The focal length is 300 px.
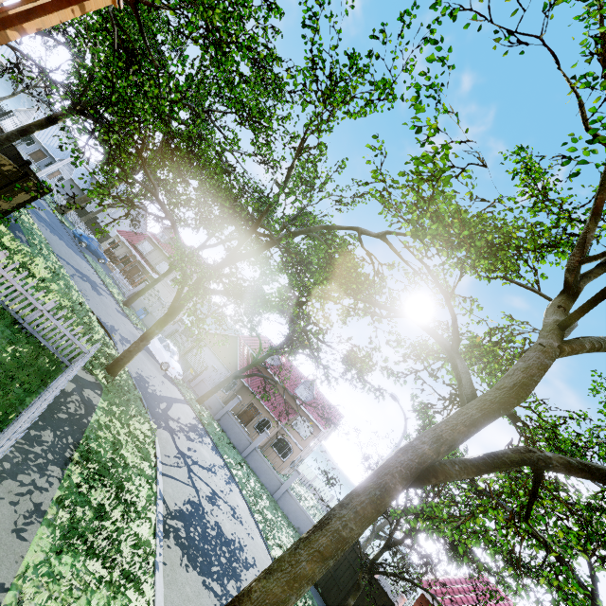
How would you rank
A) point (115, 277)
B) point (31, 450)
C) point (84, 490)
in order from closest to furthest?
point (31, 450), point (84, 490), point (115, 277)

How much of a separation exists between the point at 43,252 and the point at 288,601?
67.4 ft

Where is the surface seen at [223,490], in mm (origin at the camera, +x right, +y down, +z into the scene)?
(-3680, 8703, 14102)

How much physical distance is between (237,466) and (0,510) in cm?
1649

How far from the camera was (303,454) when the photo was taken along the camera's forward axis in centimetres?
3547

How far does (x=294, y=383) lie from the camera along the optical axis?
1458 inches

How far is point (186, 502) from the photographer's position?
1004cm

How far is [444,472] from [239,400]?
892 inches

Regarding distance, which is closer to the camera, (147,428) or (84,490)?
(84,490)

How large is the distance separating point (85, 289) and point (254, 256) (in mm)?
13059

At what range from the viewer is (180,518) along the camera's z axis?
29.5 ft

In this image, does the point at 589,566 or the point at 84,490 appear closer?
the point at 84,490

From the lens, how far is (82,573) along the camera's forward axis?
16.2 feet

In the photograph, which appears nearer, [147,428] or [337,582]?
[147,428]

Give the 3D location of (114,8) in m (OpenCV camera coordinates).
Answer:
(-7.37, -11.48, 11.83)

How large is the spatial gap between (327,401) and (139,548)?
111 feet

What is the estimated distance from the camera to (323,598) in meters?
14.5

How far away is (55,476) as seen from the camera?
5895mm

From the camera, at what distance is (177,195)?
84.0ft

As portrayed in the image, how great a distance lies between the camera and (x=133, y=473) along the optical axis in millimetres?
8477

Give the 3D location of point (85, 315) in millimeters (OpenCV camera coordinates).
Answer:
(-10534, 620, 14688)

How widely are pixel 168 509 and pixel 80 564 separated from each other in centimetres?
416

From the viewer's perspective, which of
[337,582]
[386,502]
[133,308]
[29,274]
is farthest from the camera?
[133,308]
